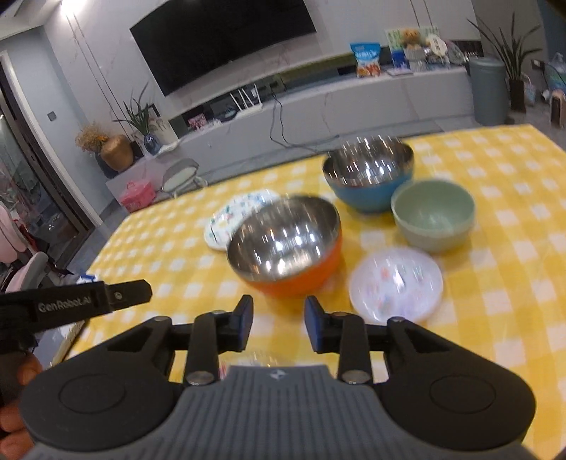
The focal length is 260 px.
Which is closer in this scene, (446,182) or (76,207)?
(446,182)

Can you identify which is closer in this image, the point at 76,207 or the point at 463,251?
the point at 463,251

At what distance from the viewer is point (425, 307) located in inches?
8.39

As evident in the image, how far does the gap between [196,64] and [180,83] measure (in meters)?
0.195

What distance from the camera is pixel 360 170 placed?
0.356 m

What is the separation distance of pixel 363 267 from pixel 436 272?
79mm

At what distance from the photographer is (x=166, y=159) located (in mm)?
1841

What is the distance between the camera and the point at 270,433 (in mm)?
39

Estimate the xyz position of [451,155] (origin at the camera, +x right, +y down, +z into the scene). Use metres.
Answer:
(0.297, -0.143, 0.371)

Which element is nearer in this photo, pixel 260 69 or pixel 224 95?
pixel 260 69

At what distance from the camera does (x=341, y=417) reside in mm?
43

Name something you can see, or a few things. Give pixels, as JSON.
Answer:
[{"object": "glass plate", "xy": [262, 356]}]

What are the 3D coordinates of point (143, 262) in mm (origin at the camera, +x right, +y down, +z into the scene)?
(-272, 48, 481)

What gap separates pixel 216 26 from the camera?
125.0cm

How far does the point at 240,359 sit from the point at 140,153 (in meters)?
2.353

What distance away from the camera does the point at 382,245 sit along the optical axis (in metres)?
0.296

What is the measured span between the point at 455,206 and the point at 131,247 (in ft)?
2.054

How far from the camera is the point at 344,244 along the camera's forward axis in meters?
0.323
